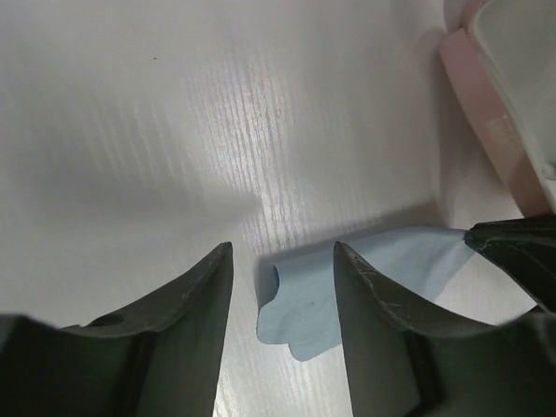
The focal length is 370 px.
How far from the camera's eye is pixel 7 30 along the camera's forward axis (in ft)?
0.373

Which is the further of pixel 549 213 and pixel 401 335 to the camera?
pixel 549 213

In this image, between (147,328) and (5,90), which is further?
(5,90)

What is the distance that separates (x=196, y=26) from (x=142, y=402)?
128mm

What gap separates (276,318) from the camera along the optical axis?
0.632ft

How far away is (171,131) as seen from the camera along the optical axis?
14.4 cm

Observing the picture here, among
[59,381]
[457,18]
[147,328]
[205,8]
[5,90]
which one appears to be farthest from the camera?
[457,18]

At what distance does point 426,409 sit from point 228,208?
0.120 meters

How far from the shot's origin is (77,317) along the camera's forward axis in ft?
0.476

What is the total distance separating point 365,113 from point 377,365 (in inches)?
5.40

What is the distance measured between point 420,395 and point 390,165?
159 millimetres

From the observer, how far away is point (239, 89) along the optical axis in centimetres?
15.2

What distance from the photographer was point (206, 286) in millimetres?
98

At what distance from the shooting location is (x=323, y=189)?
0.185 meters

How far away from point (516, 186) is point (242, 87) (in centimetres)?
15.0

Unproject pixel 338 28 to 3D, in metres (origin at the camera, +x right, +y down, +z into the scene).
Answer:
(0.028, -0.083, 0.165)

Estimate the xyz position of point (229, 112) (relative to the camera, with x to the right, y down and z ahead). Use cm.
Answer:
(-2.1, -4.0, 15.2)

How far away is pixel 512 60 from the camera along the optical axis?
21.1 centimetres

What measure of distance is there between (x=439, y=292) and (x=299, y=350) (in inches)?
4.45

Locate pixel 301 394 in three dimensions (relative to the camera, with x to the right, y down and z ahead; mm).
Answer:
(14, 111, 216)

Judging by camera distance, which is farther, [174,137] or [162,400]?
[174,137]

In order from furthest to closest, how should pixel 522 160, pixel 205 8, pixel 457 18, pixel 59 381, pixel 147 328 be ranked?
pixel 457 18 > pixel 522 160 > pixel 205 8 > pixel 147 328 > pixel 59 381

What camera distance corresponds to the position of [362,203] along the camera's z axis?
7.85 inches
